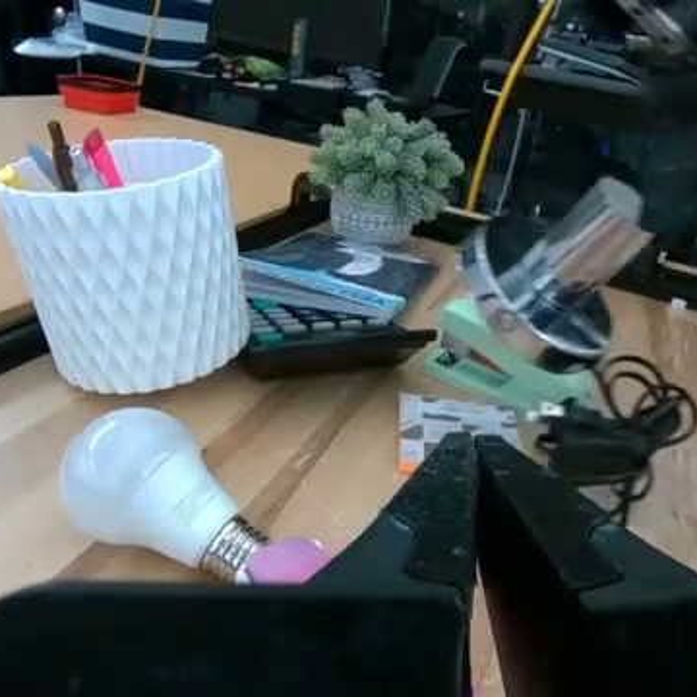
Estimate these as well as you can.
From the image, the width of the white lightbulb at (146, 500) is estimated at 5 cm.
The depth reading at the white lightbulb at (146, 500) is 25 cm.
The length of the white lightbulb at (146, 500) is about 7 cm.
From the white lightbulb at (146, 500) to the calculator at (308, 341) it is 18 cm.
